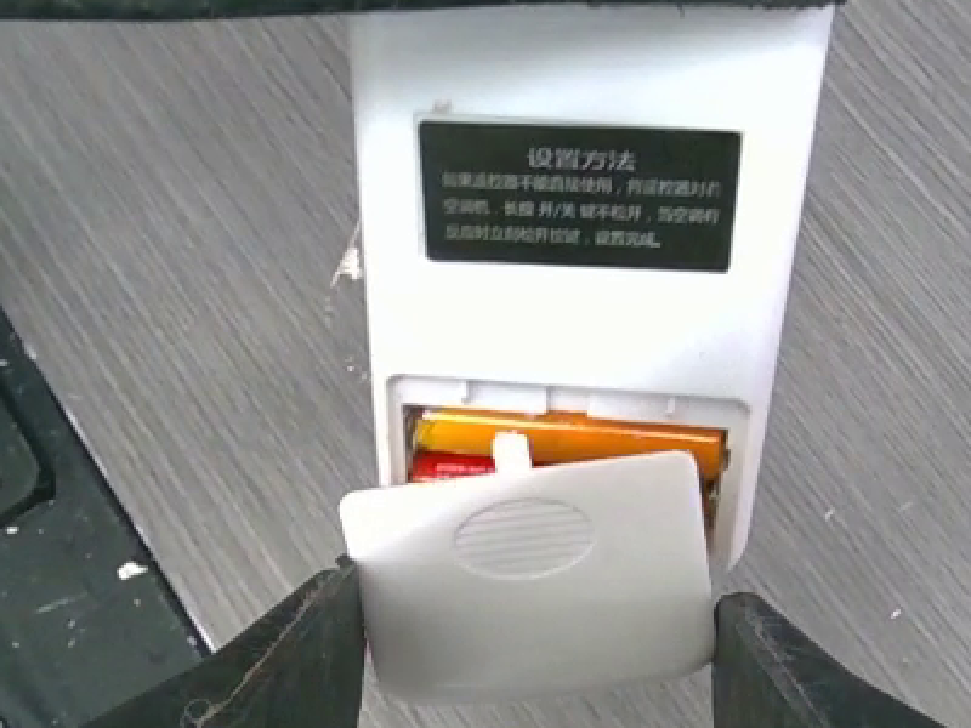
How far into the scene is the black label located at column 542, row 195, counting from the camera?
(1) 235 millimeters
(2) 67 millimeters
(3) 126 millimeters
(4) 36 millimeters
(3) 126 millimeters
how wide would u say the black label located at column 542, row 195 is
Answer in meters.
0.017 meters
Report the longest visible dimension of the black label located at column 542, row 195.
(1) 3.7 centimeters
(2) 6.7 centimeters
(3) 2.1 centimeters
(1) 3.7 centimeters
